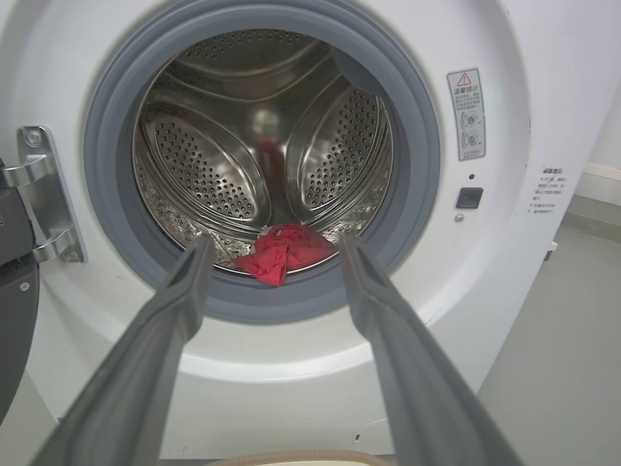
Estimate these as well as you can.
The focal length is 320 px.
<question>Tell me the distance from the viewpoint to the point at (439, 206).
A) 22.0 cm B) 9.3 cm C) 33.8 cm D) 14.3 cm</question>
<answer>C</answer>
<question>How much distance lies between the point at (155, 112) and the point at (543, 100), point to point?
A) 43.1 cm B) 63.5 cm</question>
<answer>B</answer>
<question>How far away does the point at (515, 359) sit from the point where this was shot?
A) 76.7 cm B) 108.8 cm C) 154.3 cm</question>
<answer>A</answer>
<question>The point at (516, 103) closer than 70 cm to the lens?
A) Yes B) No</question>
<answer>A</answer>
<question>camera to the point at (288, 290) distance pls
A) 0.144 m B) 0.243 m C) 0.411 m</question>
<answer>C</answer>
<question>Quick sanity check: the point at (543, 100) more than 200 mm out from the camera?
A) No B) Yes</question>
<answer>B</answer>
